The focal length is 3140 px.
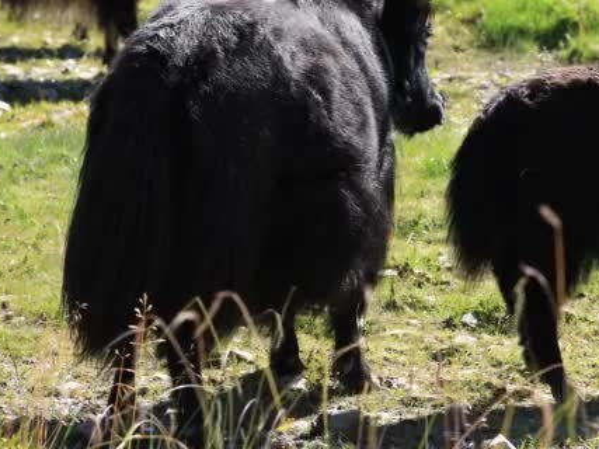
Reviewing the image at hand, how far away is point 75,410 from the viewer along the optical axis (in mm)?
10792

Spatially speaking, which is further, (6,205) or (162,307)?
(6,205)

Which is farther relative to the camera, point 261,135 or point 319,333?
point 319,333

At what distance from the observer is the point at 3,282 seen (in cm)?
1382

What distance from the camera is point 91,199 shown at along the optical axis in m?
9.20

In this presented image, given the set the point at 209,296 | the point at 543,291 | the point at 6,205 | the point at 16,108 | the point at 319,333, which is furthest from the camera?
the point at 16,108

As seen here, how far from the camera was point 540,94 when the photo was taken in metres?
10.7

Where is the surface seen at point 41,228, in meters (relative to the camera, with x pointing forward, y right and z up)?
(15.25, -1.25, -0.02)

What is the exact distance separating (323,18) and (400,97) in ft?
5.99

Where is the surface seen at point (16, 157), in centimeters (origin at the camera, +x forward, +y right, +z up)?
(1752, -158, 37)

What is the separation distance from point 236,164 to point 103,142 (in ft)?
1.48

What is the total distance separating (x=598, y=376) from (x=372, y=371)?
0.85 m

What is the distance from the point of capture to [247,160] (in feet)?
29.8

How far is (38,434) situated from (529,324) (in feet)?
8.14

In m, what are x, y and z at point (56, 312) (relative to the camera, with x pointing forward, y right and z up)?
(12.95, -1.00, -0.36)

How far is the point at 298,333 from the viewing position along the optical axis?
12.8m

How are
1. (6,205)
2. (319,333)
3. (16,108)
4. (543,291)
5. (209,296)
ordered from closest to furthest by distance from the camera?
(209,296), (543,291), (319,333), (6,205), (16,108)

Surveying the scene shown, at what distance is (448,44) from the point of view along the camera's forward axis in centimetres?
2427

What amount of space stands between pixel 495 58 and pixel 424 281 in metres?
9.63

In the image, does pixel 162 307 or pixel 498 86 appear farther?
pixel 498 86

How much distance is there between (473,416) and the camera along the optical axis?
10861 millimetres

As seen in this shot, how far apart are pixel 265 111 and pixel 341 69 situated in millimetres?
1100

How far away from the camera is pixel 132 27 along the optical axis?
23.9m
